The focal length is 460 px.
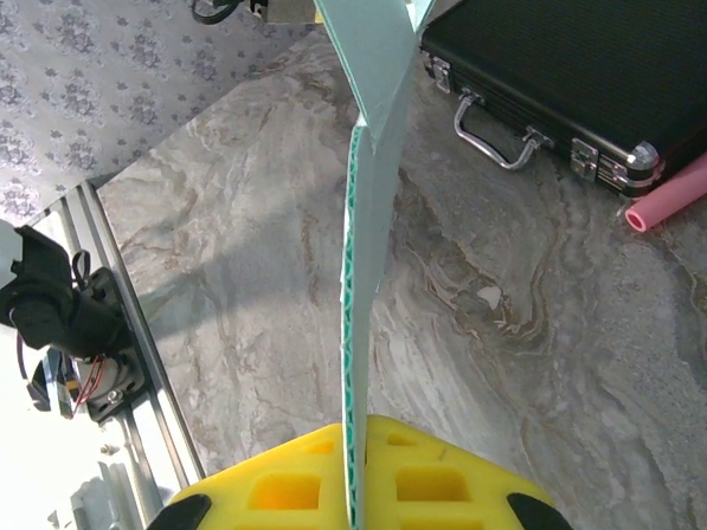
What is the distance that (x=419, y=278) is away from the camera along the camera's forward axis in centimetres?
43.0

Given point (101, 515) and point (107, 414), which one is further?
point (107, 414)

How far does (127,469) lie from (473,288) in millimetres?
361

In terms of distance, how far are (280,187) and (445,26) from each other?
0.258m

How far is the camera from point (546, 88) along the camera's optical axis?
1.350 feet

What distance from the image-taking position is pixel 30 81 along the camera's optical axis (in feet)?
1.973

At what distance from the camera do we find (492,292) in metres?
0.399

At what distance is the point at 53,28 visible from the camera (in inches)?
22.92

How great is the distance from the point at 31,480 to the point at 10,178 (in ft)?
1.406

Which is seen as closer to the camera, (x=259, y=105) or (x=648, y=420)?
(x=648, y=420)

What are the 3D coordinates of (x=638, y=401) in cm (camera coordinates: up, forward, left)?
(-9.6, 32.1, -20.0)

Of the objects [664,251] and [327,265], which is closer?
[664,251]

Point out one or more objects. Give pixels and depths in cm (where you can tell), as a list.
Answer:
- black case (565,69): 41.5 cm
- paper box (373,92)

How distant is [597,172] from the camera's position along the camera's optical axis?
39.3 centimetres

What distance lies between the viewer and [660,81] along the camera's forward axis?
0.371 meters

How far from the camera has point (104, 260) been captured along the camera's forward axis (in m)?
0.601

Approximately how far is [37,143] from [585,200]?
70.8cm

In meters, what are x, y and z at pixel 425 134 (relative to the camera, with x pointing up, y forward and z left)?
(0.148, 0.522, -0.081)
